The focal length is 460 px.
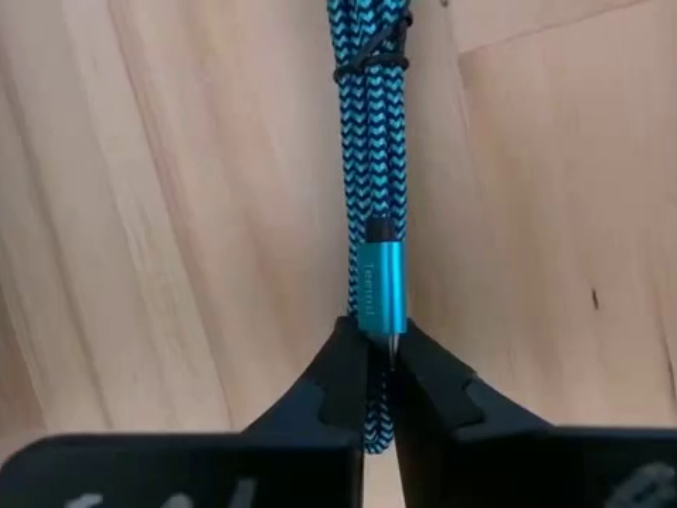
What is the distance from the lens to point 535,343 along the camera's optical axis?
0.350ft

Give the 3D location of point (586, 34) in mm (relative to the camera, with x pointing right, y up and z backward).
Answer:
(51, 46, -95)

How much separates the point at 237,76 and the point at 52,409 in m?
0.110

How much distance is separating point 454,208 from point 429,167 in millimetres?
11

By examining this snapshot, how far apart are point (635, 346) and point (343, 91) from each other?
0.086 m

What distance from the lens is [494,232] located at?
0.105m

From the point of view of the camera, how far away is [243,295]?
11.8 centimetres

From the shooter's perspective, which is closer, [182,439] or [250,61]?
[182,439]

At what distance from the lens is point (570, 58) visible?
96 mm

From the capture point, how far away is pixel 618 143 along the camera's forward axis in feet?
0.320

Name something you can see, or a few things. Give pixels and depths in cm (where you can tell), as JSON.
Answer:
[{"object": "cyan USB-C cable", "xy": [364, 155]}, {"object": "metal connector", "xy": [378, 289], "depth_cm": 9.2}]

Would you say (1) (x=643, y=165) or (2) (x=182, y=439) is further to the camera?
(1) (x=643, y=165)

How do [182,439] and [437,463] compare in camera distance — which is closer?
[182,439]

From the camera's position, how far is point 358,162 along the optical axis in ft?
0.315

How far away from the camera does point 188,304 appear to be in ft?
0.396

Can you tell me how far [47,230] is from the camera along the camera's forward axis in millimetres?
125

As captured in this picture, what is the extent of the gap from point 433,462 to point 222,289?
0.231ft

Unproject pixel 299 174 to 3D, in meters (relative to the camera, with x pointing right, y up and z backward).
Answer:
(-0.009, 0.019, -0.110)
